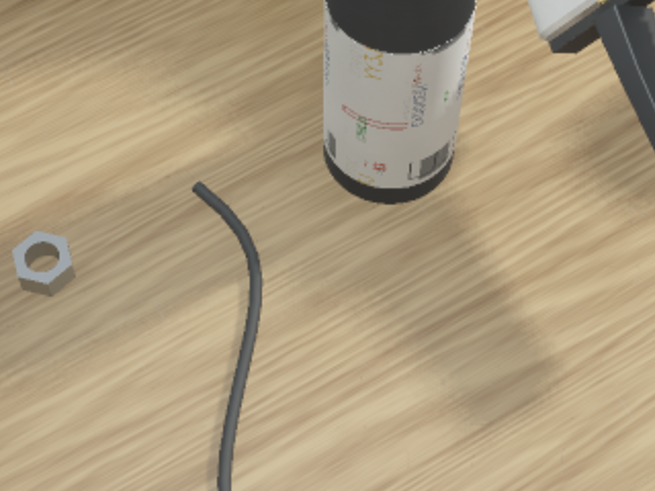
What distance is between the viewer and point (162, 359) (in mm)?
735

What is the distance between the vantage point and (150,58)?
2.684 ft

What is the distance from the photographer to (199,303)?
749mm

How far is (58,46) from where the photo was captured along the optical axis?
2.694 ft

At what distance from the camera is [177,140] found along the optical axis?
79.4cm

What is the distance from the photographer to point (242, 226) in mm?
763
